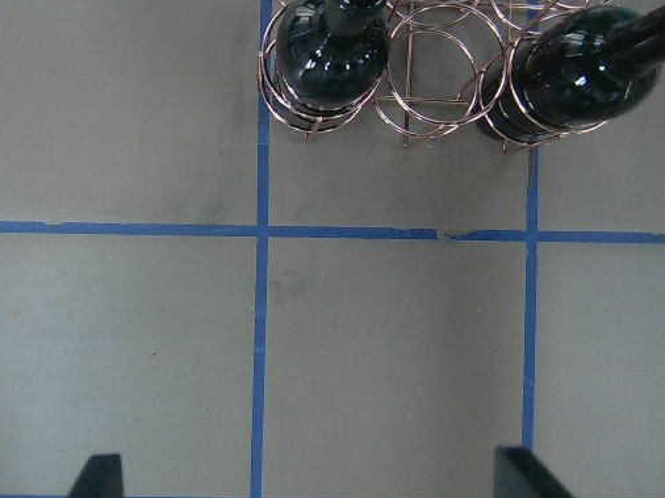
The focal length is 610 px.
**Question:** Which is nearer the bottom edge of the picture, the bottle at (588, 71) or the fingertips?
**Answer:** the fingertips

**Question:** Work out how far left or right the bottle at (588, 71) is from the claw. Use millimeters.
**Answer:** right: 183 millimeters

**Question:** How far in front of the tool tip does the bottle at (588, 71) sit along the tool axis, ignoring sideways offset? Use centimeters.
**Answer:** 21 centimeters

